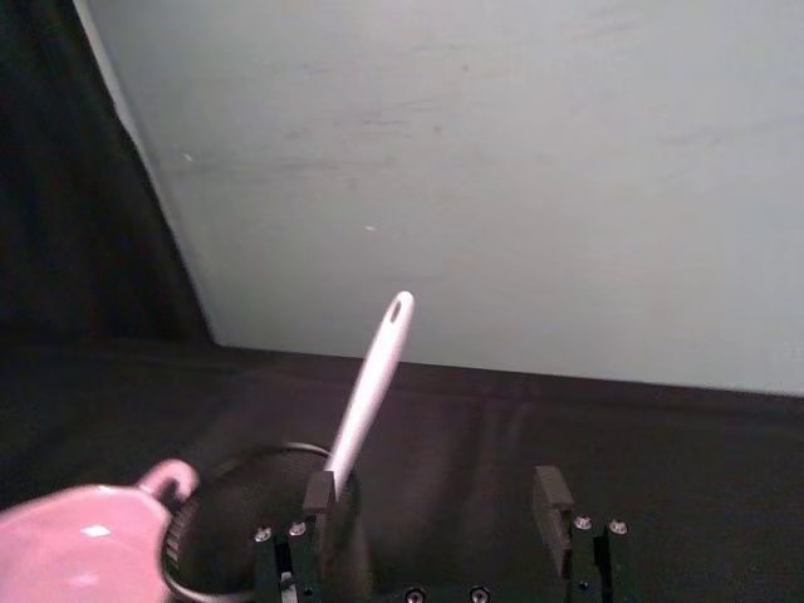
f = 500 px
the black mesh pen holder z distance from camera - 0.242 m
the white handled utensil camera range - 0.223 m
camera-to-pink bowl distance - 0.309 m
